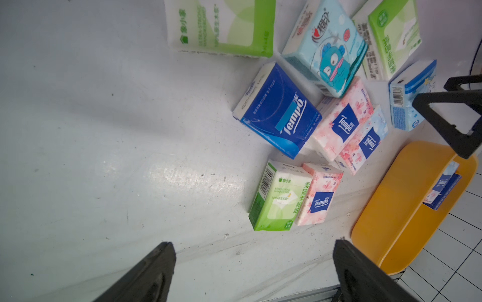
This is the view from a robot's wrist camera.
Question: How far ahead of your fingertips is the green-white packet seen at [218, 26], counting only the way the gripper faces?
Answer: 6.6 centimeters

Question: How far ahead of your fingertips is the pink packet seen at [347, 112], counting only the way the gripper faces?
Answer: 10.9 centimeters

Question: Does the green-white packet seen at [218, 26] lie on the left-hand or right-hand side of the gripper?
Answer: left

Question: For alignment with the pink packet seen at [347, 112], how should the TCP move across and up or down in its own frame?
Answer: 10.3 centimeters to the right, 4.2 centimeters up

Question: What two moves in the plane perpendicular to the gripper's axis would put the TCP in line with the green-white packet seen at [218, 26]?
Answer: 1.8 centimeters to the left, 10.5 centimeters up

